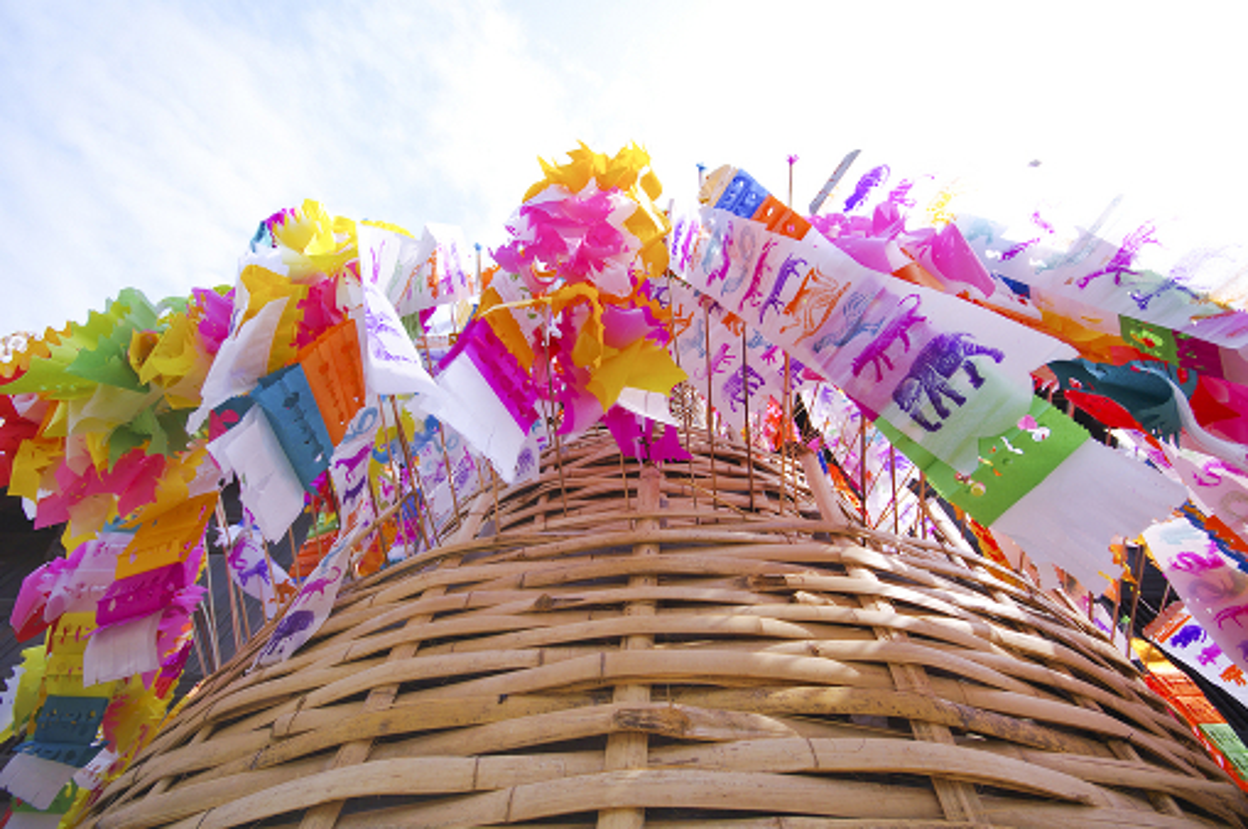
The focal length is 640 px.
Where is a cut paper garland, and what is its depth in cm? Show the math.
Position in the image: (918, 374)
Opposite edges: (702, 197), (1138, 531)
Size in the image = √((1138 − 702)² + (531 − 197)²) = 549 px
Physical size ≈ 62.1 cm
Depth = focal length × physical size / size in the image = 640 × 62.1 / 549 = 72.4 cm
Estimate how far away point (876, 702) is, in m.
0.638
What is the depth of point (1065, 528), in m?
0.670
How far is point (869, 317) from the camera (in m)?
0.740
